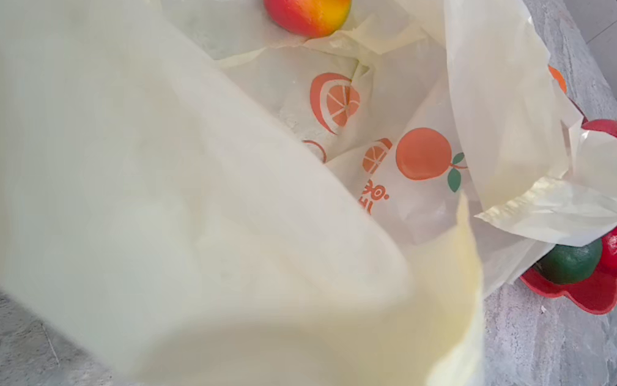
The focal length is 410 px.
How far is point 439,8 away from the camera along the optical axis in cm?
25.9

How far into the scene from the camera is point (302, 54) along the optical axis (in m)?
0.364

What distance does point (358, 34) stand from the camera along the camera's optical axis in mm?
355

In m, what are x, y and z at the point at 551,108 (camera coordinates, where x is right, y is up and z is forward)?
(0.138, 0.044, 0.215)

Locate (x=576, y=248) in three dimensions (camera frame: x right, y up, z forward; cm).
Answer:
(24.5, -4.8, 34.3)

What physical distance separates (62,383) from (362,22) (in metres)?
0.312

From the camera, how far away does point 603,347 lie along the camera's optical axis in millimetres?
412

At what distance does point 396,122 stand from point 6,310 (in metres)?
0.273

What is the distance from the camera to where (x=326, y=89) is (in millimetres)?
362

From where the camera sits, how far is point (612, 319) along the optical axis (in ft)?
1.422

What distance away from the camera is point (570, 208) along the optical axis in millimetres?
207

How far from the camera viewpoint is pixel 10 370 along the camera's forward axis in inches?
9.38

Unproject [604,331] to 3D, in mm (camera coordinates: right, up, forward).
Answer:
(334, -147, 421)

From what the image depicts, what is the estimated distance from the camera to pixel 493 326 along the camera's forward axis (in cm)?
36.5
